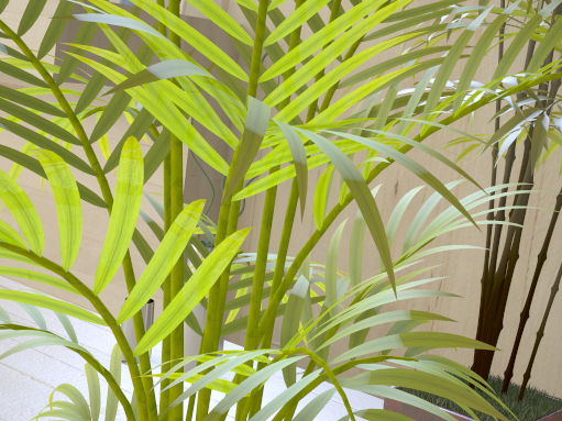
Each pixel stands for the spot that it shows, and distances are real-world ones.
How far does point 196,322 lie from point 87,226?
5.63 ft

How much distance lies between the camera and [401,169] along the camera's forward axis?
6.80 ft

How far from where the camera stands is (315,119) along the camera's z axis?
0.72 m

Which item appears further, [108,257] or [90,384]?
[90,384]

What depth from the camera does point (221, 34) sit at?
2315 mm

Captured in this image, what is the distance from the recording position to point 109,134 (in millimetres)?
2488

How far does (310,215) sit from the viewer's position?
2241mm

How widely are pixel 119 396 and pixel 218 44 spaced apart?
1573mm

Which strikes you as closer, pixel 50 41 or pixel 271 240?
pixel 50 41

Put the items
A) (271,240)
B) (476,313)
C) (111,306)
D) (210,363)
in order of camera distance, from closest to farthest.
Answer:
(210,363), (476,313), (271,240), (111,306)

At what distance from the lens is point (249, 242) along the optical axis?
237 cm

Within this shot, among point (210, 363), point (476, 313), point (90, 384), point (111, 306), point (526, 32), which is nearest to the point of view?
point (210, 363)

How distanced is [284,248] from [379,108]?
0.15m

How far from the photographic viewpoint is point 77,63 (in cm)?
81

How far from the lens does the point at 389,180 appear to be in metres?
2.09

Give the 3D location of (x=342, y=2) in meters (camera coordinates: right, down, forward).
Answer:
(0.14, -0.46, 2.16)

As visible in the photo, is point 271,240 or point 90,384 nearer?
point 90,384

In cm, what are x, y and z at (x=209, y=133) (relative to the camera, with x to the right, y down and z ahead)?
(-17, -19, 235)

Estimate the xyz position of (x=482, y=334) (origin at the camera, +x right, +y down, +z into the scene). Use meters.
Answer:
(0.27, 0.16, 1.29)

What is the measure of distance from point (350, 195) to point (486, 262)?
60 centimetres

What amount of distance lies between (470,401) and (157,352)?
173 cm

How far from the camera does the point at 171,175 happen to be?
74cm

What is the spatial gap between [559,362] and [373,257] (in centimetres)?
47
